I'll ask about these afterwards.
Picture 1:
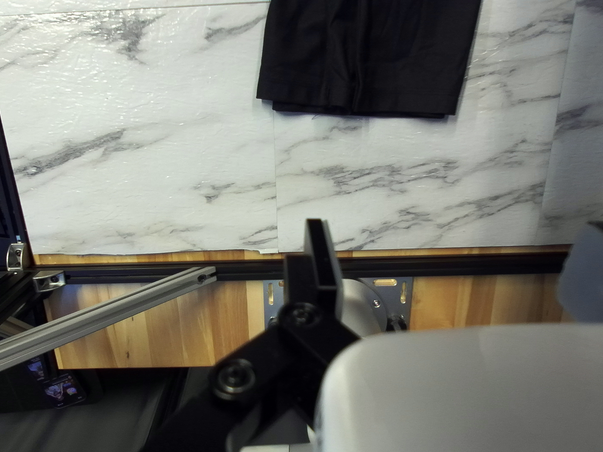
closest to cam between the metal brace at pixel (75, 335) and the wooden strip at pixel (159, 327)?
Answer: The metal brace.
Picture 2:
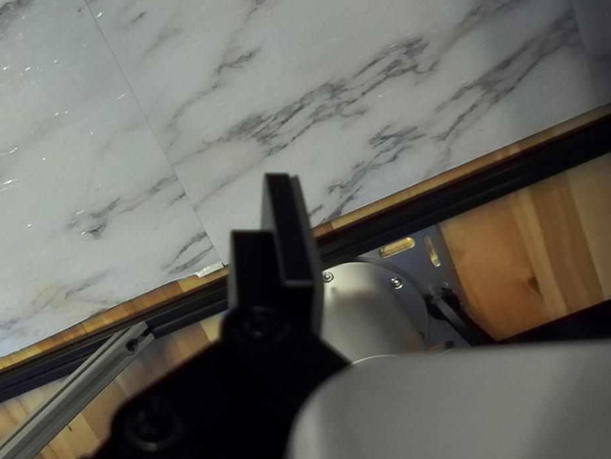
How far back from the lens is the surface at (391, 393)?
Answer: 7.9 centimeters.
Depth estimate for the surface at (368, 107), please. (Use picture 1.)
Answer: 48.1 centimeters.
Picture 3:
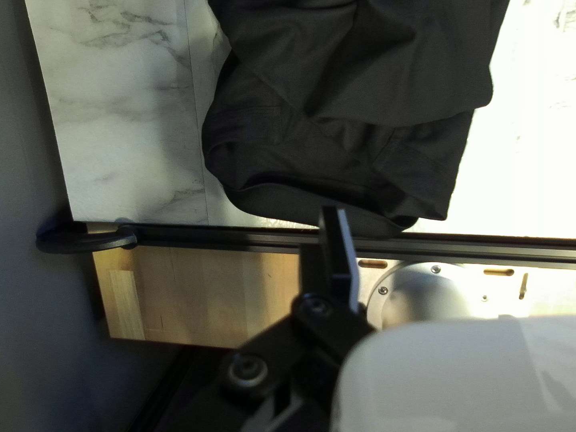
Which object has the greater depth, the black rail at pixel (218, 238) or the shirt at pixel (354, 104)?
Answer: The black rail.
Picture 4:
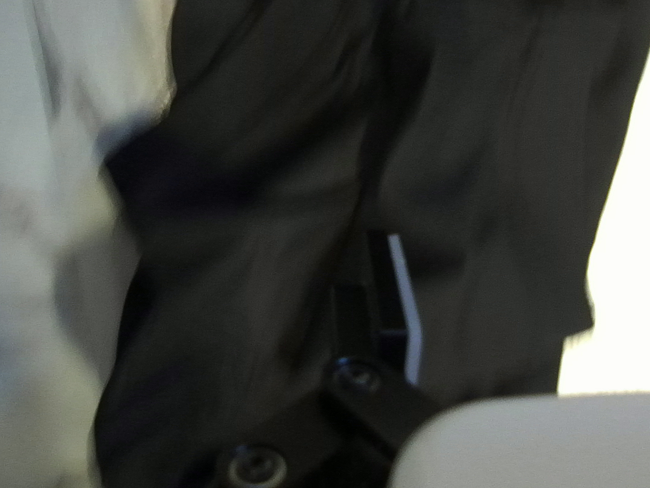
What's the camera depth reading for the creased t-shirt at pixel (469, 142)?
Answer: 26.3 centimeters.
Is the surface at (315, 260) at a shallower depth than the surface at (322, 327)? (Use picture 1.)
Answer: Nope.
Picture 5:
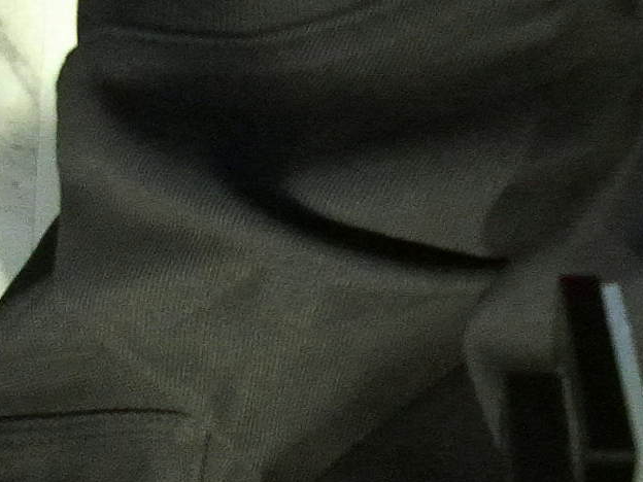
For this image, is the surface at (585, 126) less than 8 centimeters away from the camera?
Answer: Nope.
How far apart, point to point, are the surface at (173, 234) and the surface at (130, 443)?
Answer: 6.4 centimeters.
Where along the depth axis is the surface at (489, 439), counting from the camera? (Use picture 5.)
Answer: 20.2 centimeters.
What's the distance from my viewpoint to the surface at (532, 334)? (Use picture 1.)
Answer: 8.2 centimeters.
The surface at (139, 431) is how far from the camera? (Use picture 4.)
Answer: 26.5 centimeters.
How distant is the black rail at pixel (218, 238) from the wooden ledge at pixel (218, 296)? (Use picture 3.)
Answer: 8.4 centimeters.
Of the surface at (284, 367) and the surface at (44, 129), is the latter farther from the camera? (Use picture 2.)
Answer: Yep.
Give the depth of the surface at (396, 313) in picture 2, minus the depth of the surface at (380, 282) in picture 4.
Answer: 40.2 centimeters.
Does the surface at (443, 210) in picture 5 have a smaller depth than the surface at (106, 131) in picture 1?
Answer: Yep.
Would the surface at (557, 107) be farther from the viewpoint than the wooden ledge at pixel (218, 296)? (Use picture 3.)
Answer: Nope.
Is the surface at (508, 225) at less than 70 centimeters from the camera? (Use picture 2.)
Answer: Yep.
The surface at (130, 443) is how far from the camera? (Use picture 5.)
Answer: 25.7 centimeters.
